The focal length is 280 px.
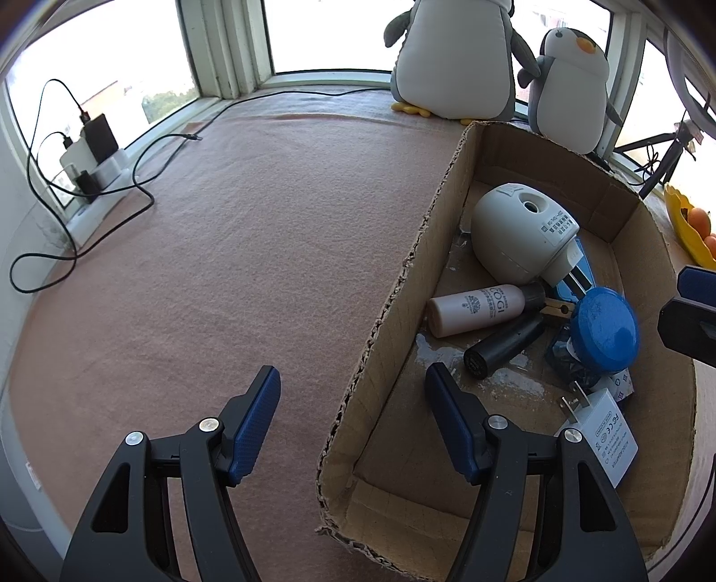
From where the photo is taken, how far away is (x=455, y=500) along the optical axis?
0.091 meters

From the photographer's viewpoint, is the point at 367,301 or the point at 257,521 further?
the point at 367,301

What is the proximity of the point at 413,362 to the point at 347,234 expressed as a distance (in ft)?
0.315

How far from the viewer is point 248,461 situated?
0.074 metres

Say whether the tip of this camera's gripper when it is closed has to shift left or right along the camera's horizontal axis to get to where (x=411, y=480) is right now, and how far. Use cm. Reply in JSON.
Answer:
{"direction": "right", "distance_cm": 2.6}

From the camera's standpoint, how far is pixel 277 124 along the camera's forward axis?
30.1 cm

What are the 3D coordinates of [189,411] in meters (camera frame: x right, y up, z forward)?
(-0.088, -0.061, 0.120)

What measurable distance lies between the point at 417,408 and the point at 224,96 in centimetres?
62.3

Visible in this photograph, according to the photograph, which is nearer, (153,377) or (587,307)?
(587,307)

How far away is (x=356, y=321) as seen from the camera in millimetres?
147

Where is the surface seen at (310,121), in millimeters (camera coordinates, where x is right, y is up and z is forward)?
(-53, 225, 296)

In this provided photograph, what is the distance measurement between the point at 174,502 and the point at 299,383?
0.101 m

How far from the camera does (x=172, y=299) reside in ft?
0.522

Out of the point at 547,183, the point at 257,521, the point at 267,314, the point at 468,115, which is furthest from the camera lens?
the point at 468,115

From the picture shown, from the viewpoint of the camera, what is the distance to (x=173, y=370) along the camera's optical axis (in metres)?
0.133

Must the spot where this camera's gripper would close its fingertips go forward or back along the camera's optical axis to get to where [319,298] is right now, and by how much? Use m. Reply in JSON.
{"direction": "forward", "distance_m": 0.024}

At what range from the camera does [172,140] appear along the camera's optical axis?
12.72 inches

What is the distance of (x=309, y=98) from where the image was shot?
361mm

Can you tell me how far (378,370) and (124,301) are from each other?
0.665 feet

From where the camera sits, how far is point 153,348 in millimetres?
140

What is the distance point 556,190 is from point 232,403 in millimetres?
270

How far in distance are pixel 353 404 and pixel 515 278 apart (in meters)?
0.115

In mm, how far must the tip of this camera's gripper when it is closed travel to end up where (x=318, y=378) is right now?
17

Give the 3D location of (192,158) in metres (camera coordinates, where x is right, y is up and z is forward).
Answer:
(-0.203, 0.177, 0.272)

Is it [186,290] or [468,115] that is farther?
[468,115]

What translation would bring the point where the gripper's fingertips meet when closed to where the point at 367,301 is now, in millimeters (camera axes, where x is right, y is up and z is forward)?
(9, 33, 22)

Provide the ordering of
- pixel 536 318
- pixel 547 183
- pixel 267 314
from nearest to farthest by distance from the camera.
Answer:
pixel 536 318
pixel 267 314
pixel 547 183
